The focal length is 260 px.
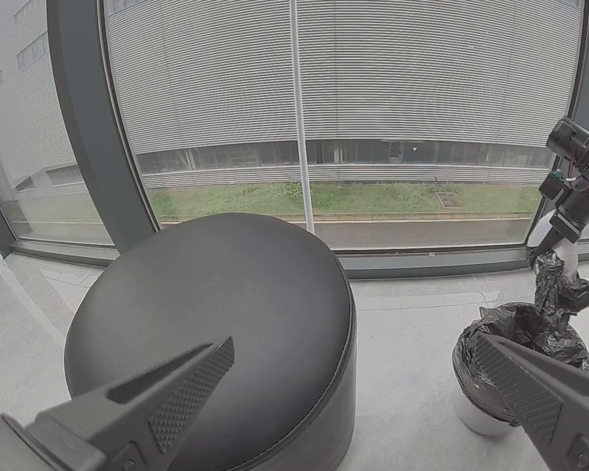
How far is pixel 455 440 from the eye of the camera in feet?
1.295

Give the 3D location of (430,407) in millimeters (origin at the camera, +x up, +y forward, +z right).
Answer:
(-404, 471, 287)

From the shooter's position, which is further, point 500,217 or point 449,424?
point 500,217

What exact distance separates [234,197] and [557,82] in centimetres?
107.2

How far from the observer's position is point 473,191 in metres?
0.667

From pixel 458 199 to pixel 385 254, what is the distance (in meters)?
0.308

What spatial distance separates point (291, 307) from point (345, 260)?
2.141 ft

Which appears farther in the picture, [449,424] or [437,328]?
[437,328]

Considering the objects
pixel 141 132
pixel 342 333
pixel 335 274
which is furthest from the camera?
pixel 141 132

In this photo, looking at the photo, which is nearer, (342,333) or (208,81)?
(342,333)

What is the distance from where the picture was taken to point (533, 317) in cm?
35.7

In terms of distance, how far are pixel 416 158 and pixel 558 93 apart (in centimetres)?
50.6

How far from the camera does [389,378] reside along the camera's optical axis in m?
0.553

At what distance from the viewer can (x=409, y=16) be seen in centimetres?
43.9

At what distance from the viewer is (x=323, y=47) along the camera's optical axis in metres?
0.530

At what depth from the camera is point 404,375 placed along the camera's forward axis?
0.549 meters

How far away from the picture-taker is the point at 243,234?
0.324 m

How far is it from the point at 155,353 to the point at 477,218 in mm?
904

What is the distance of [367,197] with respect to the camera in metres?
0.750

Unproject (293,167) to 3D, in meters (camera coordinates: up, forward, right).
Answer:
(0.197, 0.741, -0.006)

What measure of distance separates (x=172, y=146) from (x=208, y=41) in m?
0.331

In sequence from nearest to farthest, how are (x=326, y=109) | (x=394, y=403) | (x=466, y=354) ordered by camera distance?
(x=466, y=354) < (x=394, y=403) < (x=326, y=109)

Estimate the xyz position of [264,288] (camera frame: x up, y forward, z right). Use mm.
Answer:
(-52, 253, -30)
